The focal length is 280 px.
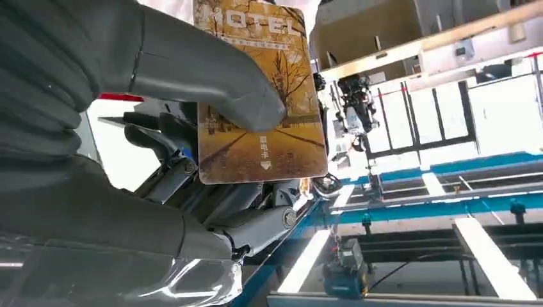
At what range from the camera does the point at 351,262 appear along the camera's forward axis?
2019 millimetres

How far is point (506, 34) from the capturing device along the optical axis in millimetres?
2283

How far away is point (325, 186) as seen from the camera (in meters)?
2.158

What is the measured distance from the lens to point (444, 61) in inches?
97.07

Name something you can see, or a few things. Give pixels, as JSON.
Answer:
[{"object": "card", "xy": [276, 151]}]

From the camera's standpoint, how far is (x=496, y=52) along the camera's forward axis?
2320 mm
